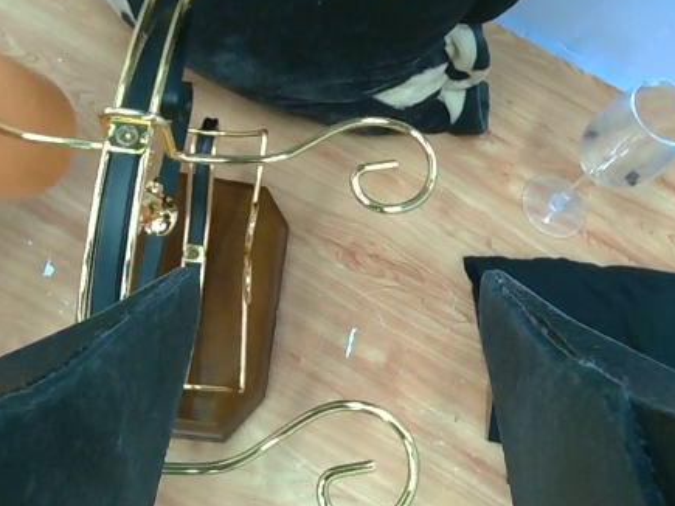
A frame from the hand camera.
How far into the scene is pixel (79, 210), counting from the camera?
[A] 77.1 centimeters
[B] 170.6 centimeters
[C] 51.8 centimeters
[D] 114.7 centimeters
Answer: C
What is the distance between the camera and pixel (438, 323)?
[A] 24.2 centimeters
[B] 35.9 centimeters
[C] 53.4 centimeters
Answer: C
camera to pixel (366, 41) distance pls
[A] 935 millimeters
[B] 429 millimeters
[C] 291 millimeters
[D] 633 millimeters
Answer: B
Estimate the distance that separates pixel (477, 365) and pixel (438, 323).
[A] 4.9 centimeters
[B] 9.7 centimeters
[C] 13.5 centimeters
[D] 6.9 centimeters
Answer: A
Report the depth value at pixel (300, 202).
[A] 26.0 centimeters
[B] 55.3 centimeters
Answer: B
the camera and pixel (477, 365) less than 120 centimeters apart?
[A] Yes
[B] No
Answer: A
